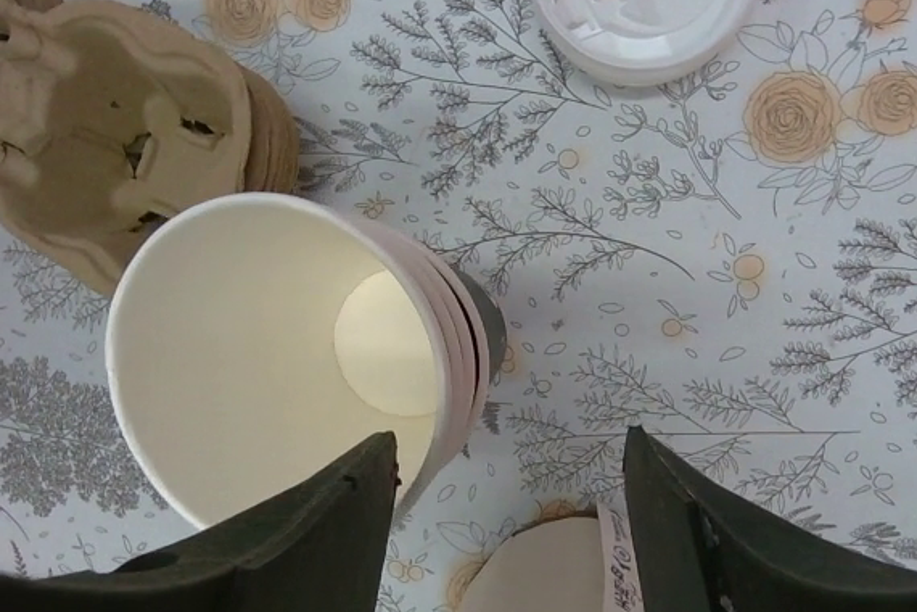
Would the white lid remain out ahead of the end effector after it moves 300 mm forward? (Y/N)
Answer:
N
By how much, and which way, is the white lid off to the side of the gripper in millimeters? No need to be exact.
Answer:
right by 46
